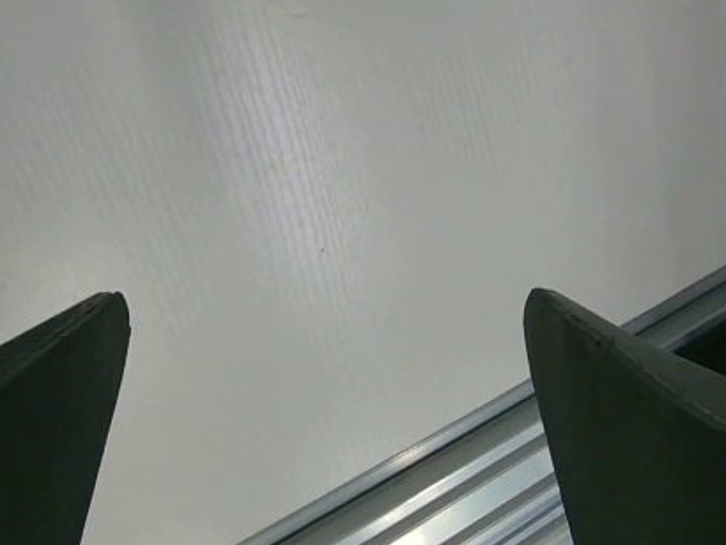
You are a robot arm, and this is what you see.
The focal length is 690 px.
Estimate the camera's range to pixel <417, 220>. Use m. No need to be exact. Reply in plain English.
Answer:
0.35 metres.
What's the z-distance of pixel <578, 128> from the camera? Use m. No need to be exact. Reply in plain English.
Answer:
Its depth is about 0.39 metres.
How far away does pixel <671, 151> sit from the point where this was shot? Use m. No need to be exact. Reply in plain English.
Answer:
That's 0.44 metres.
Which of these two is further from the camera: pixel <153, 276>, pixel <498, 544>? Reply in plain English.
Answer:
Pixel <498, 544>, I'd say.
what depth is pixel <73, 492> at
Use m. No need to be exact. Reply in plain English.
Answer:
I'd say 0.12 metres.
Report the point-to-point distance between pixel <73, 492> and pixel <579, 48>. Use m. No need to be exact. Reply in plain English.
Answer:
approx 0.35 metres
Please verify whether the lens is less than 0.2 metres from pixel <579, 48>. Reply YES or NO.
Answer:
NO.
Taking depth into account, what's the distance between pixel <671, 151> and pixel <498, 544>? Use m. No need to be exact. Reply in plain English.
Answer:
Looks like 0.26 metres.
